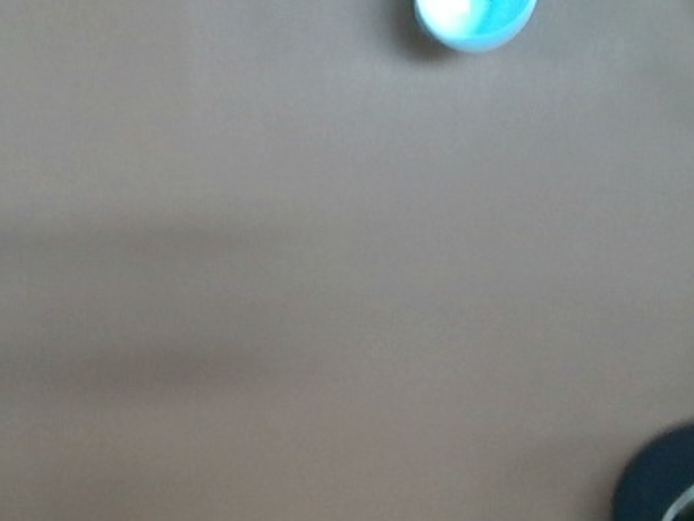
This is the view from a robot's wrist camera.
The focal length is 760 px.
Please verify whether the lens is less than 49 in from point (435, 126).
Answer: Yes
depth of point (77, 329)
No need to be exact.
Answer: 23 in or so.
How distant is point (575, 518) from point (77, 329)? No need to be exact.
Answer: About 18 in, straight-line.
